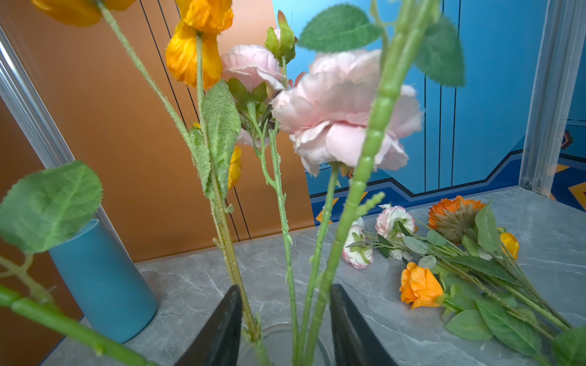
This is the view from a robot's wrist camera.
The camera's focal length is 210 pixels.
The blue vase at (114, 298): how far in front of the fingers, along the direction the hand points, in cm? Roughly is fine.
18cm.
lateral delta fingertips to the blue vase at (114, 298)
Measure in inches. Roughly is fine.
Just about 12in to the left.
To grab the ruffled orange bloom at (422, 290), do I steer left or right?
Confirmed: right.
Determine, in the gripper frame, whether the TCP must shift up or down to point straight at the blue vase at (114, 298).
The gripper should go down.
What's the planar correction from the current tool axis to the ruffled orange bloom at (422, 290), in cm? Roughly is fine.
Go 21cm to the right and 20cm down.
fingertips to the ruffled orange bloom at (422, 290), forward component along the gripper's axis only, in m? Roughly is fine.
Still 0.14m.
